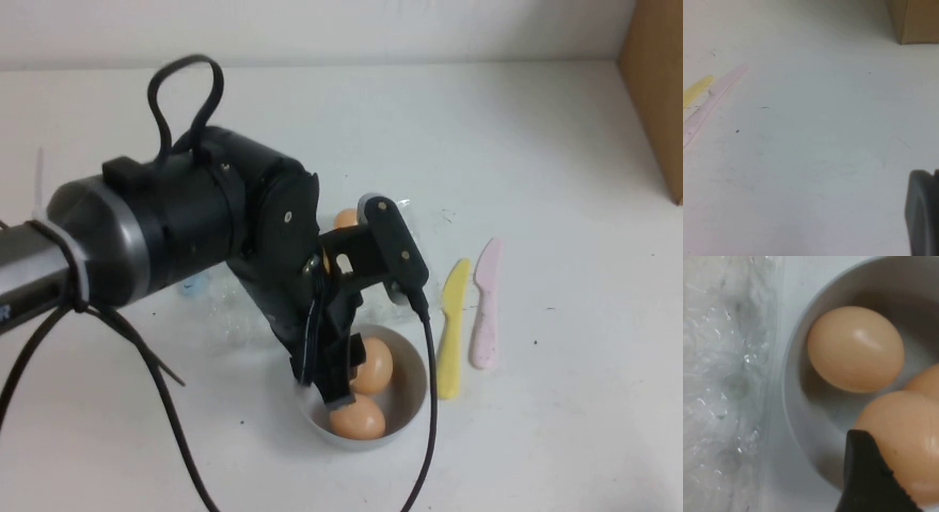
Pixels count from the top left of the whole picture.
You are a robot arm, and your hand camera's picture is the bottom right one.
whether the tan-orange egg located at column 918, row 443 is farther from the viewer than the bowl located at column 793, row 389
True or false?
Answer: False
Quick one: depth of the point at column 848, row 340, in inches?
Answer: 6.4 inches
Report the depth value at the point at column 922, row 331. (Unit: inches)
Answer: 7.8 inches
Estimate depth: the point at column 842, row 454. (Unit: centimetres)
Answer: 18.8 centimetres
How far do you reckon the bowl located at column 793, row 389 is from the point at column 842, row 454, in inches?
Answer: 1.9 inches
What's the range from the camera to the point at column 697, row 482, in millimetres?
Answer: 221 millimetres
